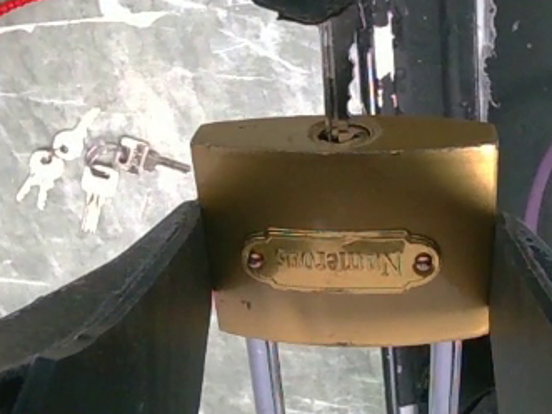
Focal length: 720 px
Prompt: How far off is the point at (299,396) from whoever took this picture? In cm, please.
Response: Somewhere near 47.4 centimeters.

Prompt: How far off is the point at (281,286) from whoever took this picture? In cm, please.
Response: Somewhere near 14.3 centimeters.

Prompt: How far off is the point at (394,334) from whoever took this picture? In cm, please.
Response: Somewhere near 14.4 centimeters.

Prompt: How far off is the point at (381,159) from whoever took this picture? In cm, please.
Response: Somewhere near 12.8 centimeters.

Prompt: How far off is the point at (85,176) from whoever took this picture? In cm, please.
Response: Somewhere near 41.0 centimeters.

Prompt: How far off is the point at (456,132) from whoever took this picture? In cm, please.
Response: Somewhere near 13.1 centimeters.

